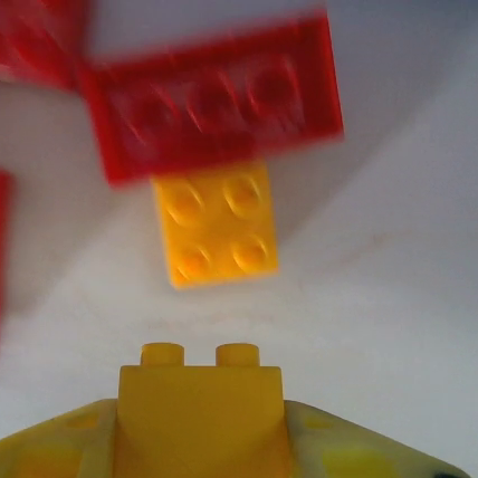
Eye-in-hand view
the depth move for the yellow lego at (216, 211) to reach the yellow brick at (201, 447), relative to the camera, is closer
Considering only the image's vertical axis, the way the yellow lego at (216, 211) lies from the yellow brick at (201, 447) is up.
